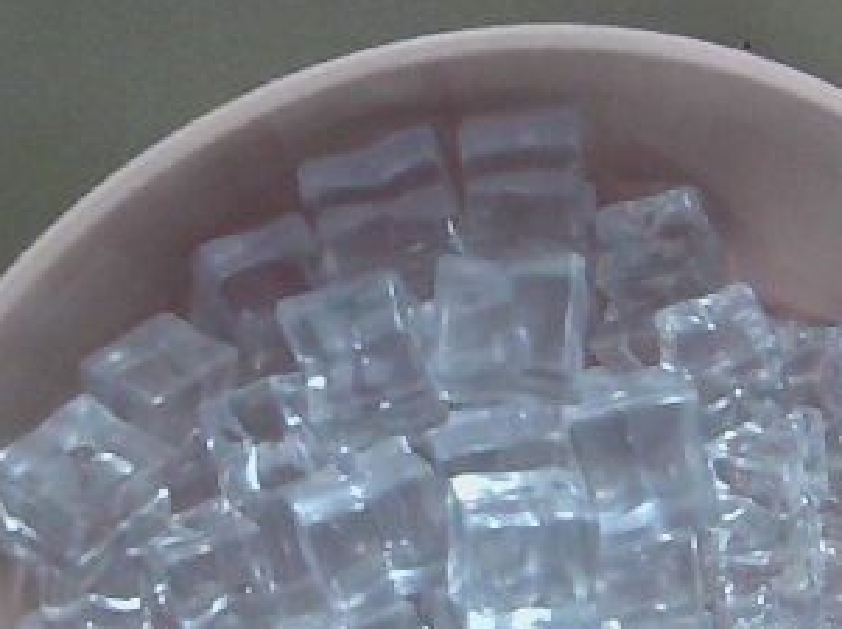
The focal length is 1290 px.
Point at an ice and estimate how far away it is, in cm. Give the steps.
Location: (513, 314)
Edge pixels: (434, 328), (583, 328)
Size in pixels = 583 - 434 = 149 px
Real size ≈ 2.5 cm
Distance = focal length × real size / size in pixels = 1290 × 2.5 / 149 = 21.6 cm
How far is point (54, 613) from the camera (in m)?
0.230
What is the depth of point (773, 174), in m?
0.211
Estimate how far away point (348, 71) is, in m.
0.178
